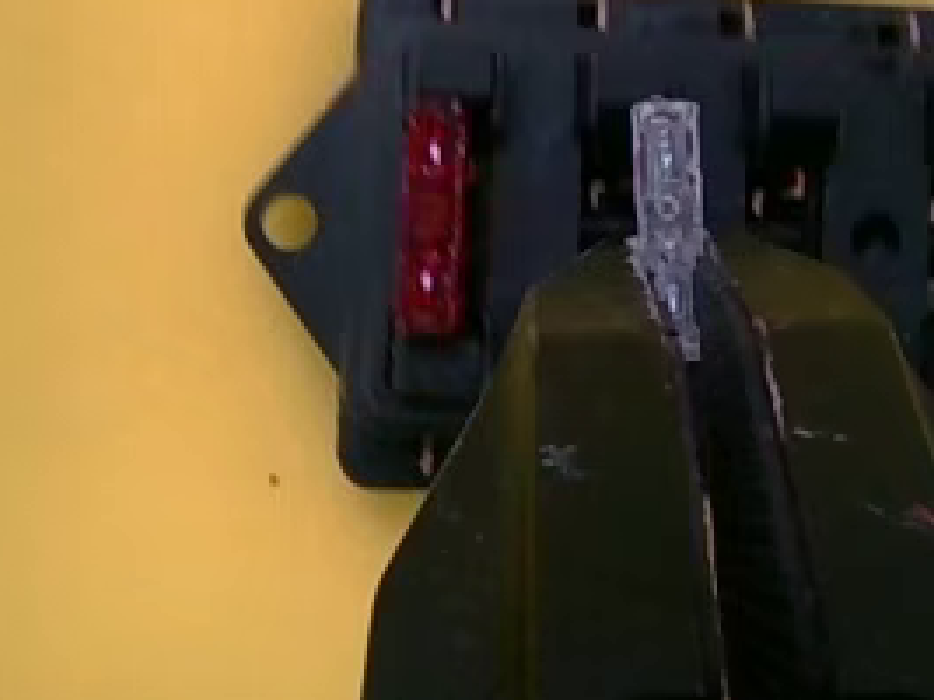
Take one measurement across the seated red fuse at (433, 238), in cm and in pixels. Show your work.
True size ≈ 2.0 cm
Opposite edges: (429, 337), (441, 99)
Size in the image = √((441 − 429)² + (337 − 99)²) = 238 px
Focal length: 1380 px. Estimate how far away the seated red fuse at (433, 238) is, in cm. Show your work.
Distance from the camera = focal length × true size / size in the image = 1380 × 2.0 / 238 = 11.6 cm
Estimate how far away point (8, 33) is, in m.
0.131
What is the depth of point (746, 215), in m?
0.122
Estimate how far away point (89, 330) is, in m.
0.129
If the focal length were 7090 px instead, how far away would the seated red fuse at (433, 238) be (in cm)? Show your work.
Distance from the camera = focal length × true size / size in the image = 7090 × 2.0 / 238 = 59.6 cm
